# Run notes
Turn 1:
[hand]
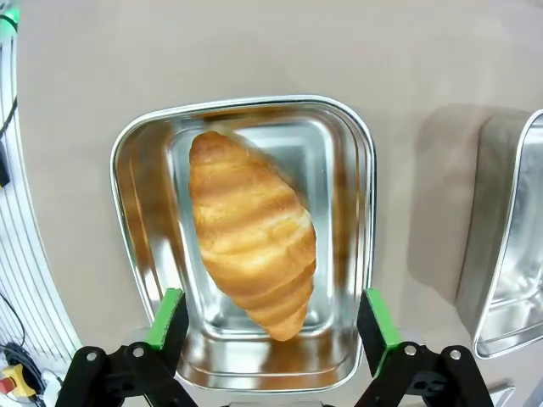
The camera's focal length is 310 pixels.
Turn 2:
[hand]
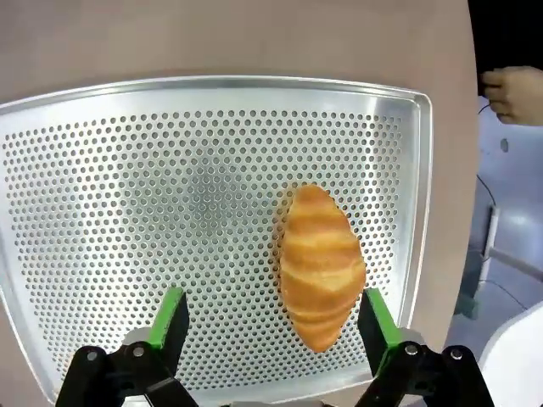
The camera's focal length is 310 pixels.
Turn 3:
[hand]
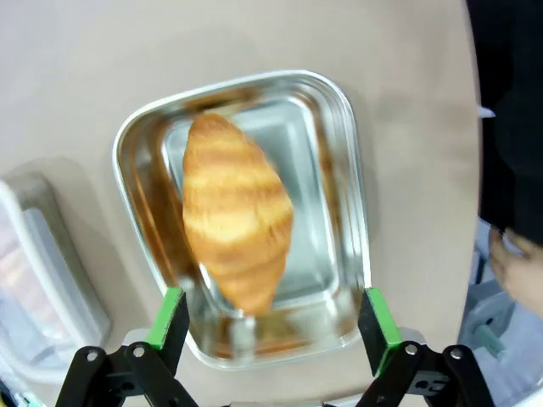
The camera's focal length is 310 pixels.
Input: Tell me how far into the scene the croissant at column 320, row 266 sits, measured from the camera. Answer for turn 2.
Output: The croissant at column 320, row 266 has a depth from the camera of 20.9 centimetres.
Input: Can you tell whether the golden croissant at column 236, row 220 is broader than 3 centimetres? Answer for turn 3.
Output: yes
